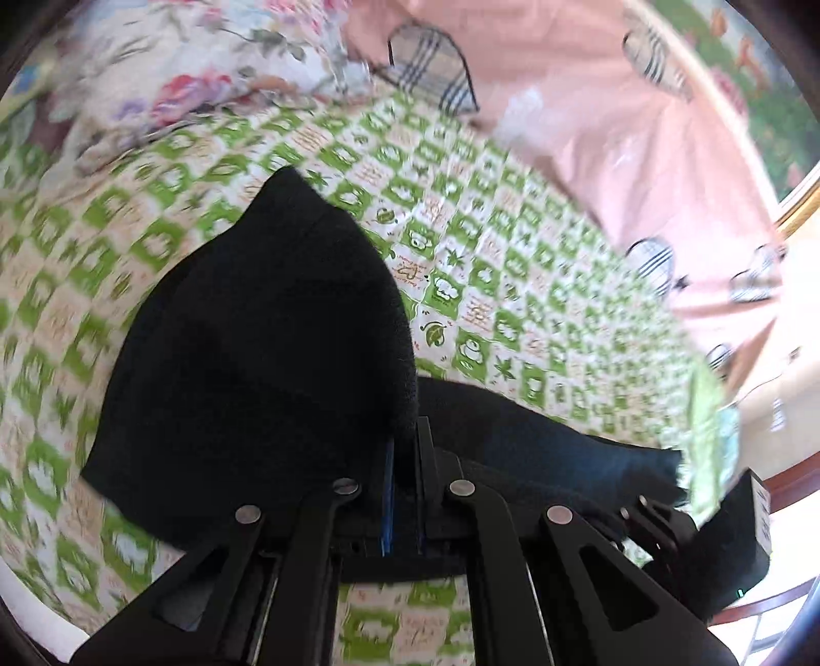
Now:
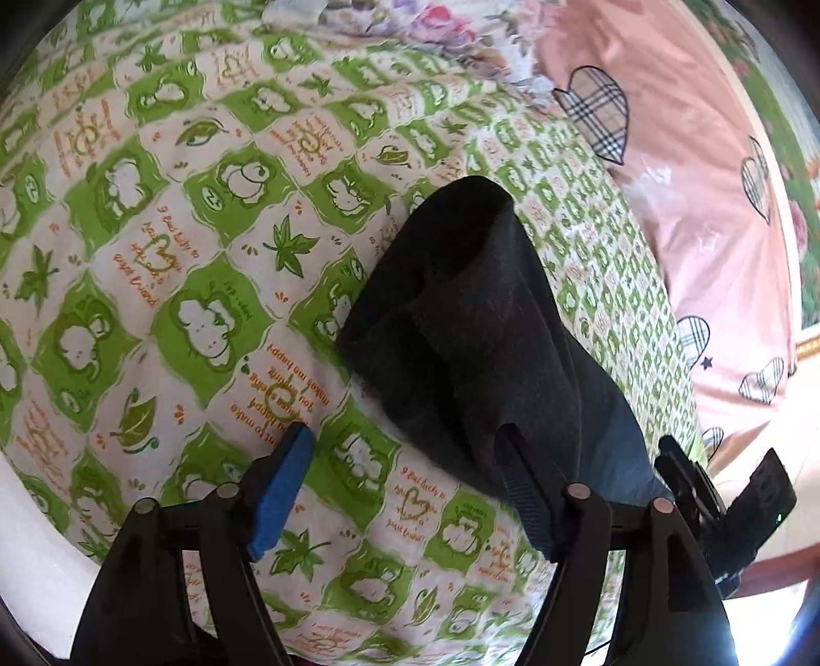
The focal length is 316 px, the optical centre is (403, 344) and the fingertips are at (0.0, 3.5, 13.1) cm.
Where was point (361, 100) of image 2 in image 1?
[93, 248]
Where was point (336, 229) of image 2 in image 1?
[81, 385]
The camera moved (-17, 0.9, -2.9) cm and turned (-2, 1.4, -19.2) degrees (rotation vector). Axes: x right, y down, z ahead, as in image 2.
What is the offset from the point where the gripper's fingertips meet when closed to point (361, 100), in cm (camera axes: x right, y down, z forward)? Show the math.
In image 1: (93, 248)
Lens distortion: too large to triangulate
Estimated depth ≈ 15.9 cm
Right of the camera ≈ -2.8 cm
Down from the camera ≈ -15.9 cm
From the fingertips = (right, down, depth) - fingertips = (-2.8, -15.9, 15.9) - (0.0, 3.5, 13.1) = (-2.8, -19.4, 2.8) cm
Would the fingertips close on that exact spot? no
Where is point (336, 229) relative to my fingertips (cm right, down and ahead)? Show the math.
In image 1: (81, 385)
Lens distortion: too large to triangulate
Estimated depth ≈ 14.1 cm
Right of the camera ≈ -3.2 cm
Down from the camera ≈ -5.5 cm
From the fingertips = (right, down, depth) - fingertips = (-3.2, -5.5, 14.1) - (0.0, 3.5, 13.1) = (-3.2, -9.0, 1.0) cm
Would the fingertips close on that exact spot? no
